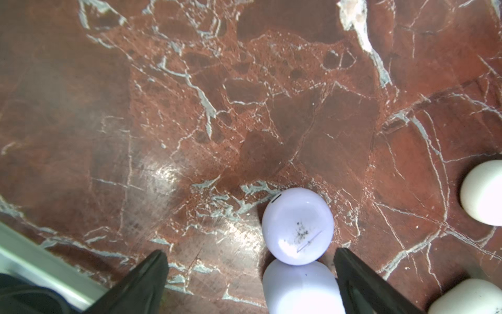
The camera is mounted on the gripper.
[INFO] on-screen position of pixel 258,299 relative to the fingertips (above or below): below
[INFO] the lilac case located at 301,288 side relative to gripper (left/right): right
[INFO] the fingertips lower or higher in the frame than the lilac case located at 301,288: higher
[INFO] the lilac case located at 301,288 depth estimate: 11 centimeters
